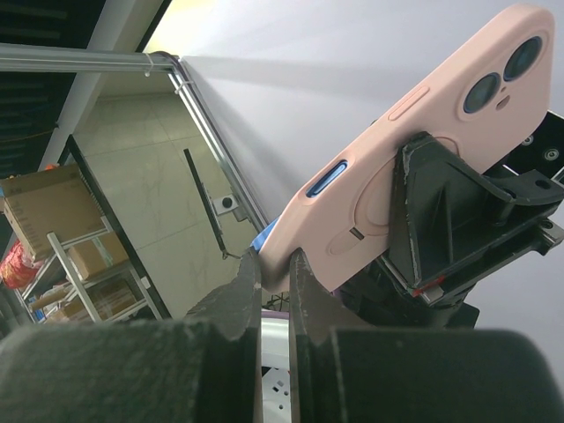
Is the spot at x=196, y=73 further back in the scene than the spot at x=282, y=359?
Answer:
yes
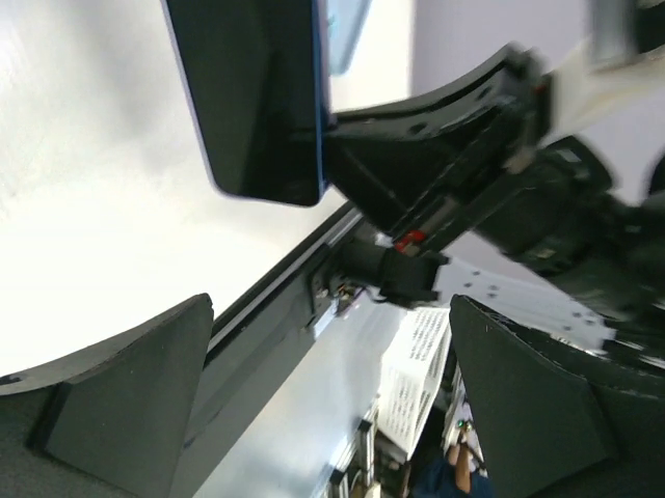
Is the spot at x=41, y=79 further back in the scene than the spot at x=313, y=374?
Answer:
no
